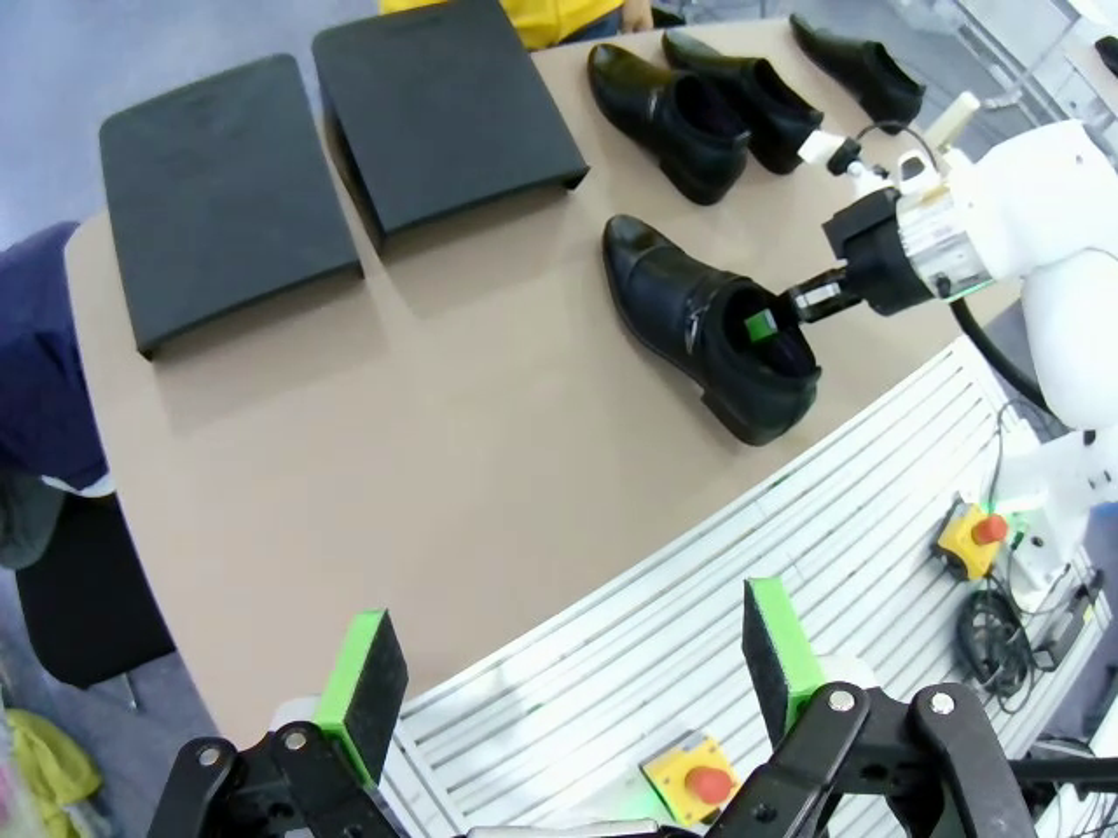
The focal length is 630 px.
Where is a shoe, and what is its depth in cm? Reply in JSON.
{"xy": [682, 306], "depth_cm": 53.5}
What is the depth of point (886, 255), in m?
0.408
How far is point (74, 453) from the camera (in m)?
0.887
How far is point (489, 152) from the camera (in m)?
0.565
